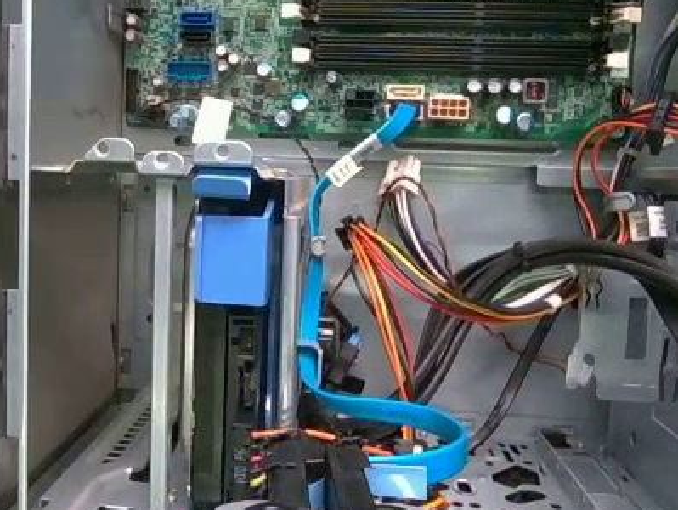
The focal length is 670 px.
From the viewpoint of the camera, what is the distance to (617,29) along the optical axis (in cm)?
32.3

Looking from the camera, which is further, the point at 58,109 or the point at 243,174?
the point at 58,109

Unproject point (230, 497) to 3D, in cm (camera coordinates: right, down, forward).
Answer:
(-3.4, 7.6, 21.2)

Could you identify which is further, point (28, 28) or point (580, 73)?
point (580, 73)

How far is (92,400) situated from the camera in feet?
1.011

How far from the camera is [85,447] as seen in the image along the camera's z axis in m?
0.270

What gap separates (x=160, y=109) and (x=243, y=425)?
7.14 inches

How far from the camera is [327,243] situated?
35.3cm

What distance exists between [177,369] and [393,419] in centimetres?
8.2

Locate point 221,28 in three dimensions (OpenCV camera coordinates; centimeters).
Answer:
(-6.0, -11.5, 33.2)

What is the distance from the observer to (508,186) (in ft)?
1.150

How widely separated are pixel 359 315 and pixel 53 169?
0.200 metres

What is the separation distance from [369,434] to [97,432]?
0.119m

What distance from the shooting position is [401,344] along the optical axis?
28.8 centimetres

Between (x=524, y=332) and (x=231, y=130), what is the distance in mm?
182

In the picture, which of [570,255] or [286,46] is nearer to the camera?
[570,255]

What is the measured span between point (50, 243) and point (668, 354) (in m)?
0.268

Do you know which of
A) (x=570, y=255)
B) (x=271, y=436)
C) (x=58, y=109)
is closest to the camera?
(x=271, y=436)

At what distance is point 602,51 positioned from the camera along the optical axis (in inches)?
12.52

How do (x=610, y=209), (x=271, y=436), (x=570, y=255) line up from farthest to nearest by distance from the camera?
(x=610, y=209), (x=570, y=255), (x=271, y=436)

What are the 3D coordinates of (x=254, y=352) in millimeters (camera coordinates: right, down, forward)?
(-27, 30, 208)

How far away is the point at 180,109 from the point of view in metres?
0.334

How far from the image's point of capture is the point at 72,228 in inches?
11.23
